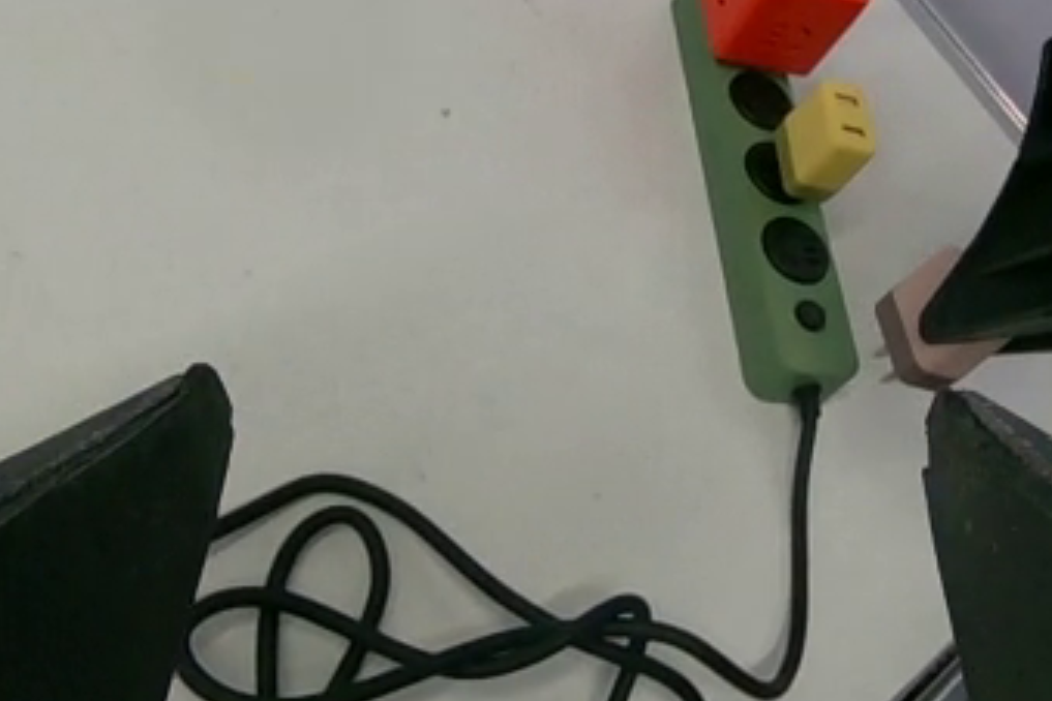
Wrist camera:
If a horizontal line swept up the image from its bottom edge, which would it touch first, the socket or the yellow plug? Answer in JSON.
Answer: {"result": "the socket"}
Sweeping upward from the bottom border of the picture, would the yellow plug be reached before the socket? Answer in JSON.
Answer: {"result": "no"}
